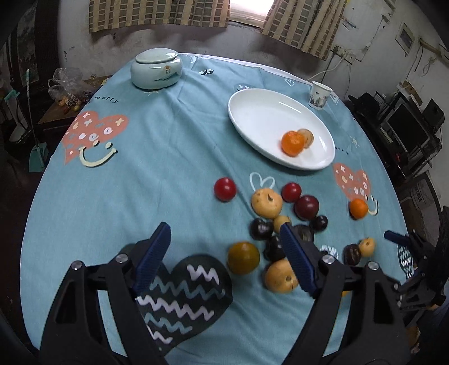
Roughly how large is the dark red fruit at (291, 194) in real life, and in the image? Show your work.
Physical size ≈ 3.1 cm
Edge pixels: (291, 182), (291, 202)
Size in the image = 202 − 182 = 20 px
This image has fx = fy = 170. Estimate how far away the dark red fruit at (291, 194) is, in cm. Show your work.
Depth = focal length × physical size ÷ size in the image = 170 × 3.1 ÷ 20 = 26.4 cm
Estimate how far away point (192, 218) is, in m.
0.217
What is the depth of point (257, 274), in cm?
19.1
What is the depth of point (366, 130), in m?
0.888
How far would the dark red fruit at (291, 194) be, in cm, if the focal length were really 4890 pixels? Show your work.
Depth = focal length × physical size ÷ size in the image = 4890 × 3.1 ÷ 20 = 758.0 cm
